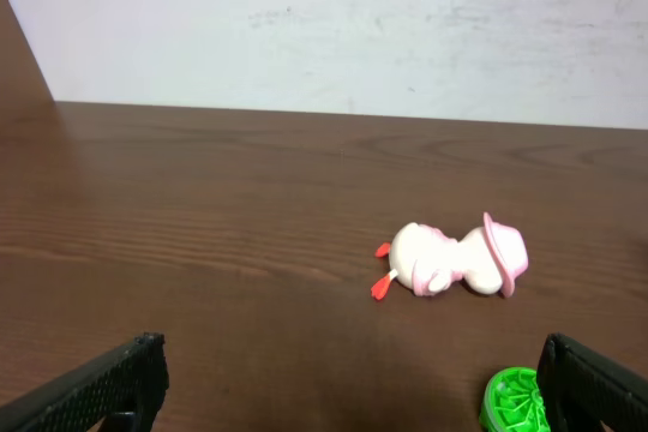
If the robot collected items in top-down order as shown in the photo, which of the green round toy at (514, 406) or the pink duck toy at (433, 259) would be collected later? The green round toy.
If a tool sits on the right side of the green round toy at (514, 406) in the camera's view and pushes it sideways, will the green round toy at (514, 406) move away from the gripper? No.
